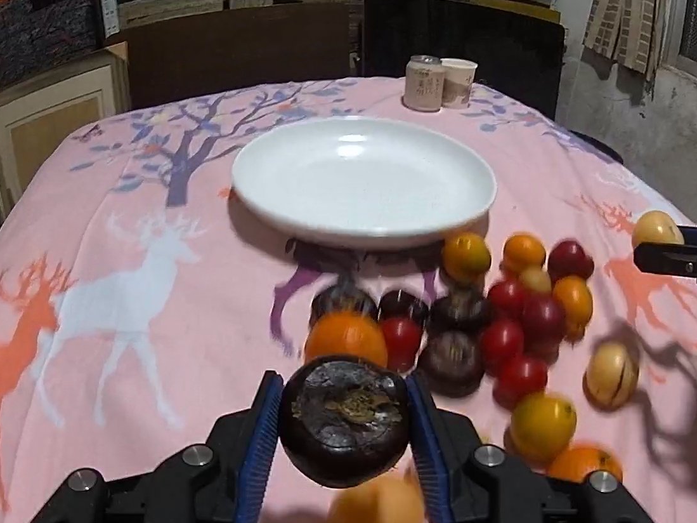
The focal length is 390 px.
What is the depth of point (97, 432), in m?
0.187
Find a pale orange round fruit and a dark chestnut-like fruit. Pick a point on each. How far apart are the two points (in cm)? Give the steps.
Pale orange round fruit: at (338, 333), depth ≈ 20.2 cm
Dark chestnut-like fruit: at (342, 422), depth ≈ 10.3 cm
Offset in the image plane ≈ 1.3 cm
Depth offset = 20.2 - 10.3 = 9.9 cm
Straight-line distance = √(offset in the image plane² + depth offset²) = √(1.3² + 9.9²) = 10.0 cm
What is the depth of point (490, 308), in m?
0.244
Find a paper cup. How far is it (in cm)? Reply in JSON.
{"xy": [458, 81], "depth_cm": 58.9}
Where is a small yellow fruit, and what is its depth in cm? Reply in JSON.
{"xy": [609, 379], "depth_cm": 19.8}
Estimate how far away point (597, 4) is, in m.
1.081
